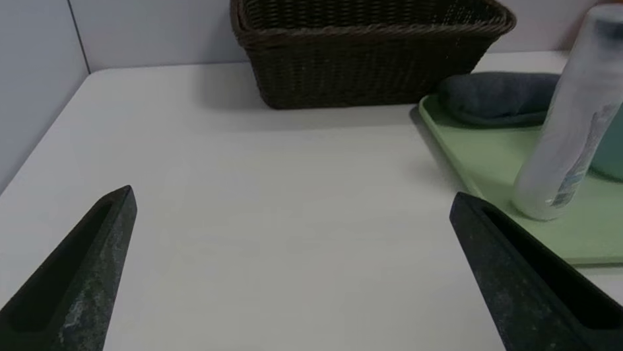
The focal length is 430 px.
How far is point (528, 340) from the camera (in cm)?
8.9
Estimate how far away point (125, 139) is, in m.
0.471
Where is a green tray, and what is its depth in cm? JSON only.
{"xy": [619, 226], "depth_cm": 32.9}
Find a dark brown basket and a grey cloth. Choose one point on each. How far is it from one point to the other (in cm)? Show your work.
Dark brown basket: pixel (352, 41), depth ~ 41.8 cm
Grey cloth: pixel (490, 98), depth ~ 42.7 cm
Offset in the image plane ~ 15.1 cm
Depth offset = 42.7 - 41.8 = 0.9 cm
Straight-line distance = sqrt(offset in the image plane**2 + depth offset**2) = sqrt(15.1**2 + 0.9**2) = 15.1 cm
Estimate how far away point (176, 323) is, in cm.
28.0
